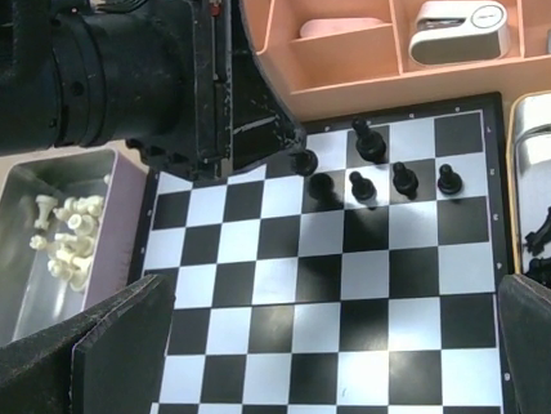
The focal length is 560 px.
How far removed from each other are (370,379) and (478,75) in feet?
0.682

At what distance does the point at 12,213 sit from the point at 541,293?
1.533ft

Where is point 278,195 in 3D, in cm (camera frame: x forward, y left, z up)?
(40.8, -0.3, 0.8)

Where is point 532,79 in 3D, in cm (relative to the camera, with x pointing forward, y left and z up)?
(35.4, -16.9, 8.4)

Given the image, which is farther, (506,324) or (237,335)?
(237,335)

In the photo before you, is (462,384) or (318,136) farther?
(318,136)

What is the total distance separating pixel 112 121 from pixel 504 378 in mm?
238

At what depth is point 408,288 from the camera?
0.337m

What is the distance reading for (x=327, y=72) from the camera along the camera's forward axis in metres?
0.424

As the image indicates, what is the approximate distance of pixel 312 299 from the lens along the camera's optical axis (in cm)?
36.2

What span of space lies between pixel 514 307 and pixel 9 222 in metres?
0.455

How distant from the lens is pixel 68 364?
3.83 inches

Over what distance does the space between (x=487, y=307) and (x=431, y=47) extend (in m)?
0.176

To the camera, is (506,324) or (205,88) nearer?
(506,324)

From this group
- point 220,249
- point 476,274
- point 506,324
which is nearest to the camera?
point 506,324

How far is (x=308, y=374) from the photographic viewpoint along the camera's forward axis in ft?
1.121

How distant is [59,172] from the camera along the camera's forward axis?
503mm

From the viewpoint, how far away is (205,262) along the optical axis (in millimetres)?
410

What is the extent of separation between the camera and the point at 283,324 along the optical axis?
0.363 metres

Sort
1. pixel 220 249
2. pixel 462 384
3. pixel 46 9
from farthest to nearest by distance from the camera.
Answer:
pixel 220 249 → pixel 462 384 → pixel 46 9

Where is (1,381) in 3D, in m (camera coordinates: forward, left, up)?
(0.083, 0.039, -0.025)

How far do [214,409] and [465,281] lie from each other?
0.584ft

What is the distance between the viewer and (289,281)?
375 millimetres
